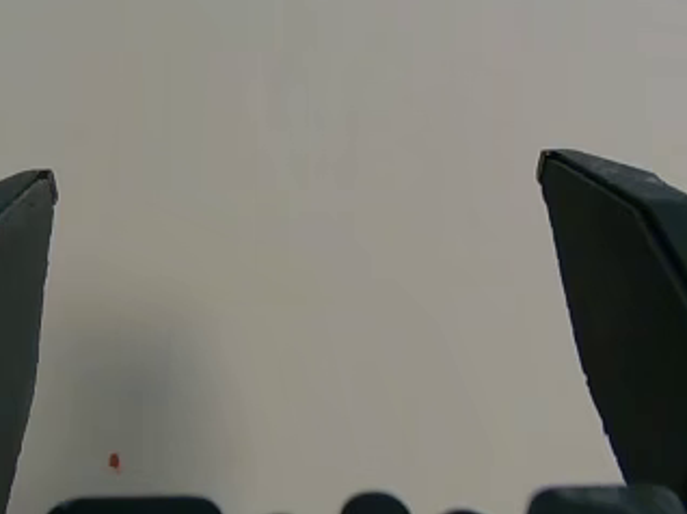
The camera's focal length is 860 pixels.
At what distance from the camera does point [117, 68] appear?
0.286 m
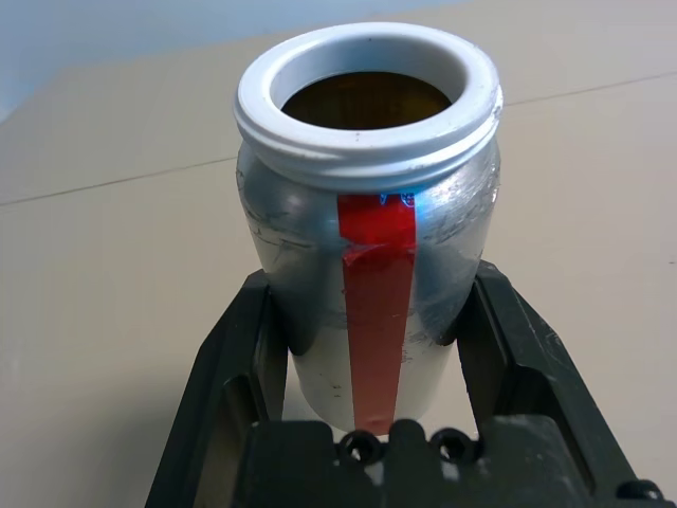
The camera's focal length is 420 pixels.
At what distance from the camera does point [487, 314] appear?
0.089 m
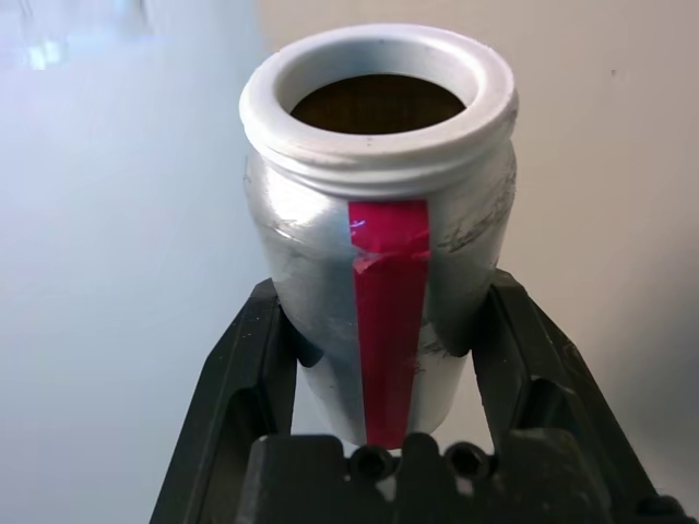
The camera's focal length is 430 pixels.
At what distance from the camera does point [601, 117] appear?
0.183 m
